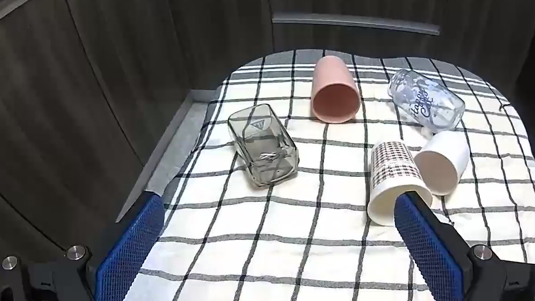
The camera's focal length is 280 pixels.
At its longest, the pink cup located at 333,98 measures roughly 11.3 cm.
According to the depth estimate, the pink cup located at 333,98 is 44.2 cm from the camera.
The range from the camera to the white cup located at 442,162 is 29.0 cm.
